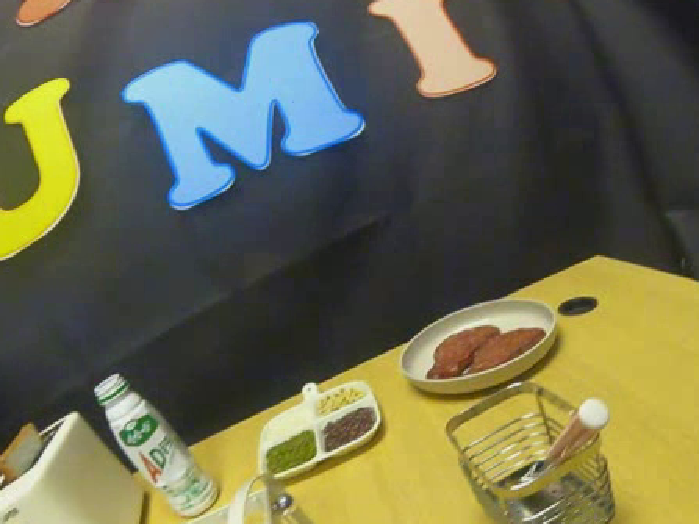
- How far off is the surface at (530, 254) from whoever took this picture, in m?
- roughly 0.934 metres
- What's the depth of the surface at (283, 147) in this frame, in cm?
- roughly 85.6 centimetres
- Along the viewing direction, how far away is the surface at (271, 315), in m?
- roughly 0.845 metres
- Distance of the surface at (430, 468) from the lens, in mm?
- roughly 416 millimetres
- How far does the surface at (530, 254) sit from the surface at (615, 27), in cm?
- roughly 57.6 centimetres
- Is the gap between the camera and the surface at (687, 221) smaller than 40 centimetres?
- nope
